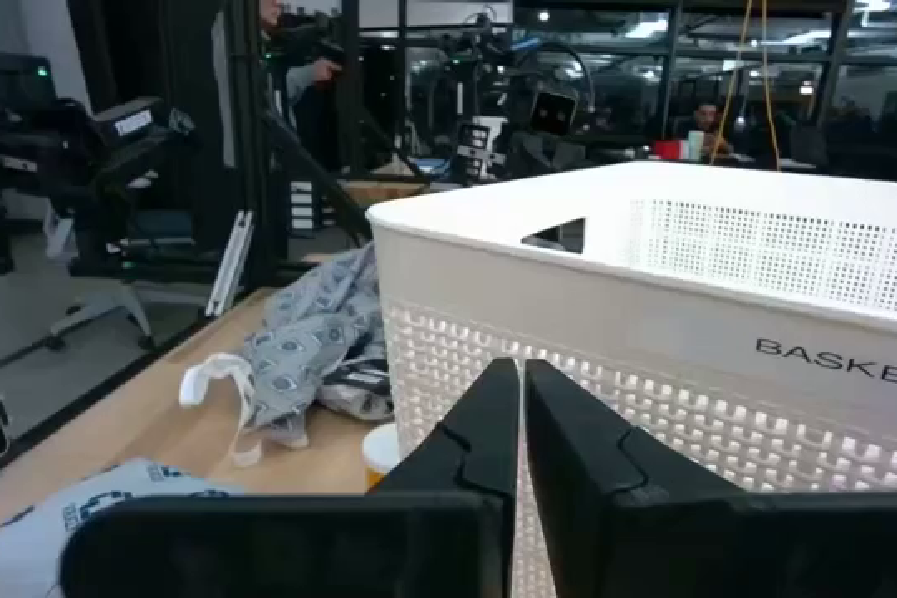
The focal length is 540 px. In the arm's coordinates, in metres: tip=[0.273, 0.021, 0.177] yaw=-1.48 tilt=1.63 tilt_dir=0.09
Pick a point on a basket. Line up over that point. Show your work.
Basket: at (776, 313)
Spot straight below the gripper: below the image
Error right in the image ≈ 0.063 m
Error up in the image ≈ 0.027 m
Image right, in the arm's axes = (cos(yaw), sin(yaw)) = (cos(-1.48), sin(-1.48)) = (0.091, -0.996)
Image up, in the arm's axes = (-sin(yaw), cos(yaw)) = (0.996, 0.091)
Move = error right · image right + error up · image up = 0.063 · (0.091, -0.996) + 0.027 · (0.996, 0.091) = (0.033, -0.060) m
Target = tip + move = (0.273, 0.021) + (0.033, -0.060) = (0.306, -0.039) m
Distance to move = √(0.033² + (-0.060)²) = 0.068 m
Lined up before moving (within 0.02 m)? 0.068 ≥ 0.02, so no
